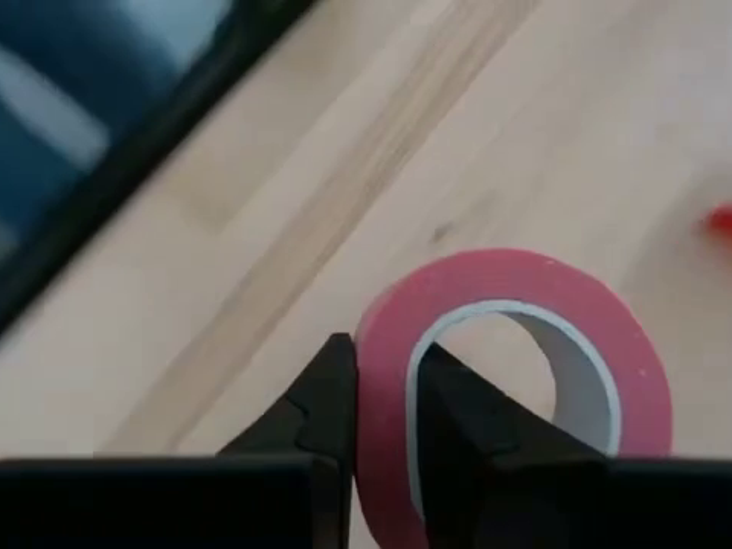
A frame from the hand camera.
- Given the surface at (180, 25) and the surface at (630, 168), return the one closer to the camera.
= surface at (630, 168)
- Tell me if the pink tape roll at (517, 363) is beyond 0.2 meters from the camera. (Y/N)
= N
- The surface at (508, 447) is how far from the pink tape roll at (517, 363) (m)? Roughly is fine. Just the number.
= 0.12
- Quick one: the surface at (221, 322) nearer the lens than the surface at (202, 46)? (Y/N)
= Y
